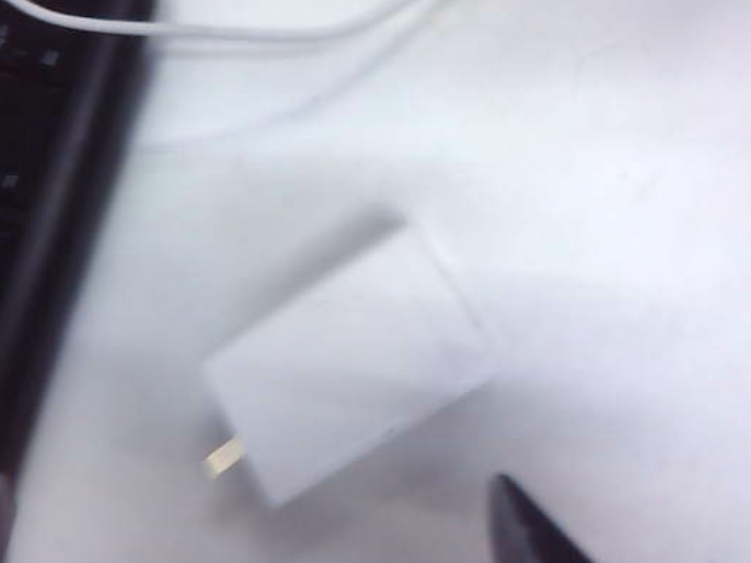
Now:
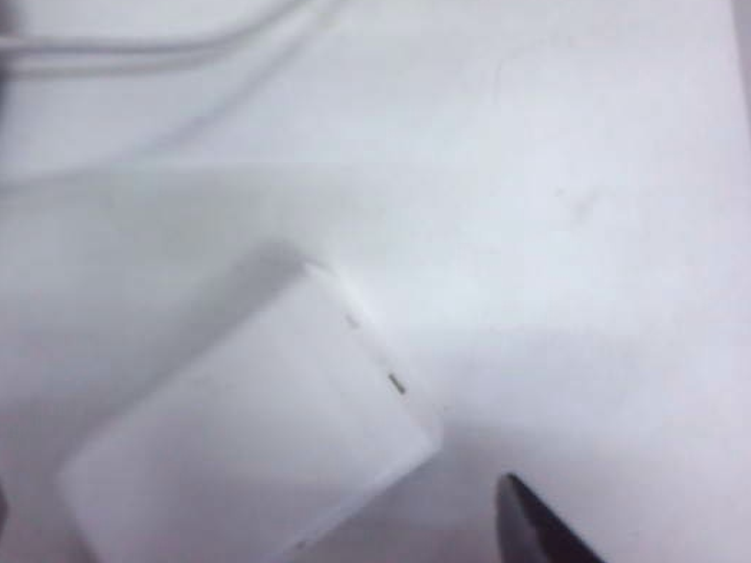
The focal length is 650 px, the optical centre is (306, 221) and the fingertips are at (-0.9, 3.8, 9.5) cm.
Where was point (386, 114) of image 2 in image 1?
[476, 101]
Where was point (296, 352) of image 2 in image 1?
[396, 286]
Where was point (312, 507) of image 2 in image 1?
[401, 405]
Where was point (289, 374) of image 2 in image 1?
[390, 302]
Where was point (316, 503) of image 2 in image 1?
[404, 402]
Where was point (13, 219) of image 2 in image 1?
[159, 174]
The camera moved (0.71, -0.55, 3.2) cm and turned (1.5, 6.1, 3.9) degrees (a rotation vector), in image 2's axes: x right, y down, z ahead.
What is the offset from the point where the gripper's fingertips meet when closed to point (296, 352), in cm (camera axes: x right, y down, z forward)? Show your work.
In image 1: (396, 286)
Lens distortion: small
Corrected for the turn = (396, 286) rotated by (-1.5, -6.1, -3.9) degrees = (331, 299)
Disparity in y = 299 - 352 = -53 px
Pixels from centre = 299 - 221 = 78 px
Depth = (focal length * move down - pixels from centre * move ahead) / disparity = (650 * (-0.55) - 78 * 3.2) / (-53) = (-357.5 - 249.6) / (-53) = -607.1 / (-53) = 11.5 cm
Right of the camera = (x - centre x) * depth / focal length = (296 - 306) * 11.5 / 650 = -0.2 cm
Down from the camera = (y - centre y) * depth / focal length = (352 - 221) * 11.5 / 650 = 2.3 cm
Offset = (right, down, depth) - fingertips = (-0.2, 2.3, 11.5) - (-0.9, 3.8, 9.5) = (0.7, -1.5, 2.0) cm
Between the fingers? no
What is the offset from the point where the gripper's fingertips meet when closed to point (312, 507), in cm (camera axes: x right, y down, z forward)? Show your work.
In image 1: (401, 405)
Lens distortion: small
Corrected for the turn = (401, 405) rotated by (-1.5, -6.1, -3.9) degrees = (344, 417)
Disparity in y = 417 - 507 = -90 px
Pixels from centre = 417 - 221 = 196 px
Depth = (focal length * move down - pixels from centre * move ahead) / disparity = (650 * (-0.55) - 196 * 3.2) / (-90) = (-357.5 - 627.2) / (-90) = -984.7 / (-90) = 10.9 cm
Right of the camera = (x - centre x) * depth / focal length = (312 - 306) * 10.9 / 650 = 0.1 cm
Down from the camera = (y - centre y) * depth / focal length = (507 - 221) * 10.9 / 650 = 4.8 cm
Offset = (right, down, depth) - fingertips = (0.1, 4.8, 10.9) - (-0.9, 3.8, 9.5) = (1.0, 1.0, 1.4) cm
Between the fingers? maybe
